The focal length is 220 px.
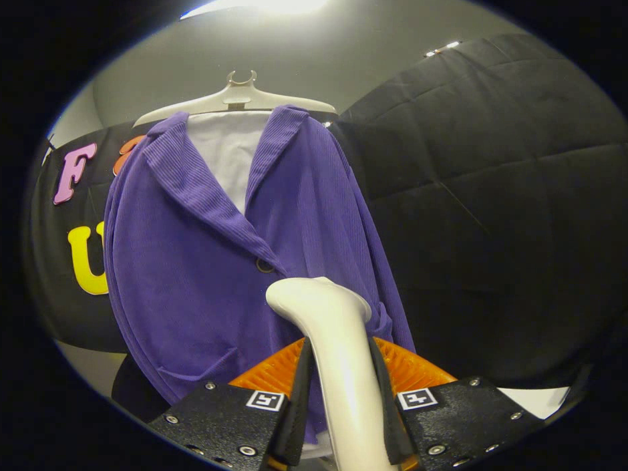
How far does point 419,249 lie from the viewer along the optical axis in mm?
656

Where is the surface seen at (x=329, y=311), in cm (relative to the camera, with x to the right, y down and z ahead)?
(0.9, 5.8, 13.8)

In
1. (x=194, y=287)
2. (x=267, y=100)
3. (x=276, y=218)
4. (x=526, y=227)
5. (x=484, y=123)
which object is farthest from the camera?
(x=484, y=123)

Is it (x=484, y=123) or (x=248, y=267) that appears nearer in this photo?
(x=248, y=267)

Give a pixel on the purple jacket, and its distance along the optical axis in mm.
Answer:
(226, 256), 209 mm

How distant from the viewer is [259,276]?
21.5 cm

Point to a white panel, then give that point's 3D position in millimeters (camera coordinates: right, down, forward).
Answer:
[230,152], at (-113, -124, 255)

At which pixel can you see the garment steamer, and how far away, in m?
[333, 356], 0.108 m

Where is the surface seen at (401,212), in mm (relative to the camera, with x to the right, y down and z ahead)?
(303, -94, 720)

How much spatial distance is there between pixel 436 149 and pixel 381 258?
0.53m

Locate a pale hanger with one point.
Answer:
[240,99]

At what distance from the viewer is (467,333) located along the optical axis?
1.577 ft

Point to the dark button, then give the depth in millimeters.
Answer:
[265, 266], 217 millimeters

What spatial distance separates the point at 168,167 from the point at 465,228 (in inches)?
26.22

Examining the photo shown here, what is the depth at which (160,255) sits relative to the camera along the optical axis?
190 millimetres

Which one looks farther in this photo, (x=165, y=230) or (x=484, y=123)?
(x=484, y=123)

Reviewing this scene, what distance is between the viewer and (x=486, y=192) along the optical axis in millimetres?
436

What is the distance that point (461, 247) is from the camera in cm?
51.8

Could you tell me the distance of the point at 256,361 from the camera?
188 mm

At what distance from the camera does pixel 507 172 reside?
0.37 meters

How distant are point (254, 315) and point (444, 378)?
7.24 inches

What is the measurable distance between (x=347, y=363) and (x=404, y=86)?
3.201 ft
